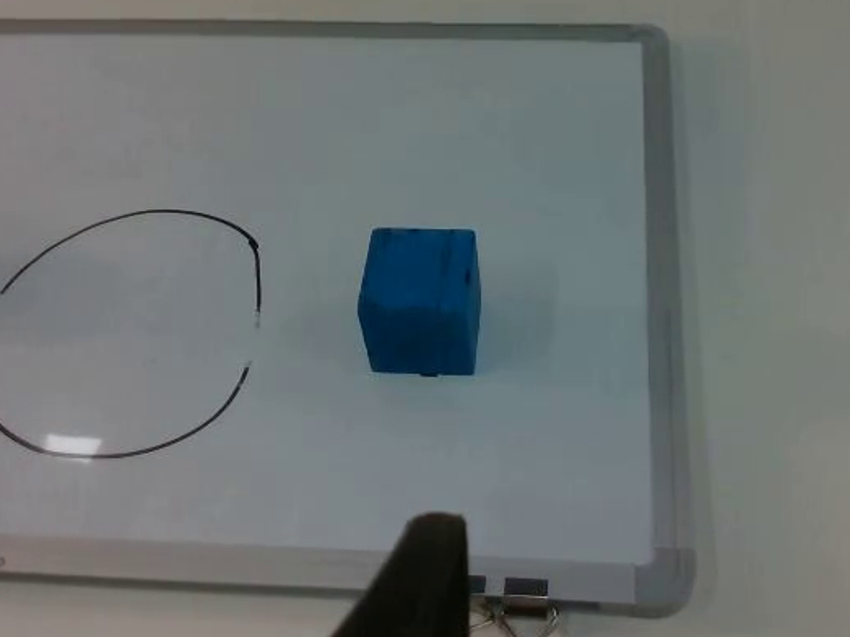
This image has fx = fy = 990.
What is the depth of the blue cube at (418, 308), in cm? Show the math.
Physical size ≈ 6.7 cm
Endpoints: (417, 372), (420, 229)
Size in the image = √((420 - 417)² + (372 - 229)²) = 143 px
Distance from the camera = focal length · physical size / size in the image = 990 · 6.7 / 143 = 46.4 cm
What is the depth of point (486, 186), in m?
0.551
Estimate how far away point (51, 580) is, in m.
0.418
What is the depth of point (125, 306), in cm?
50.7
